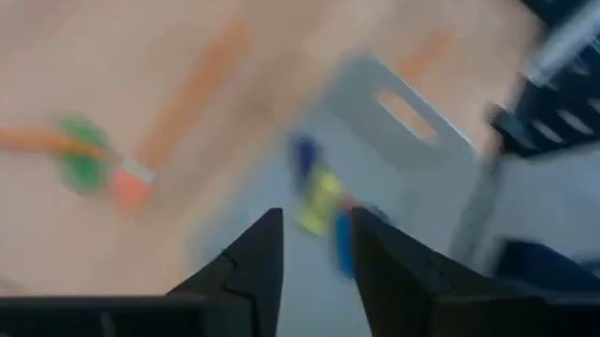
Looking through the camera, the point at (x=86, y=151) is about 23 cm away.
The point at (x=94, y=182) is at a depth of 23 cm.
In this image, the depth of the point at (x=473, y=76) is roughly 40 cm.
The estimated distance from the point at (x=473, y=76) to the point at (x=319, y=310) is 31 cm.
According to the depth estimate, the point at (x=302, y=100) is 31 cm from the camera.
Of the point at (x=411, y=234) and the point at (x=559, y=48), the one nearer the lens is the point at (x=411, y=234).
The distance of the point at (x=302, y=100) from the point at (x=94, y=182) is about 18 cm.
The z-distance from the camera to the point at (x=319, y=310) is 27 cm.
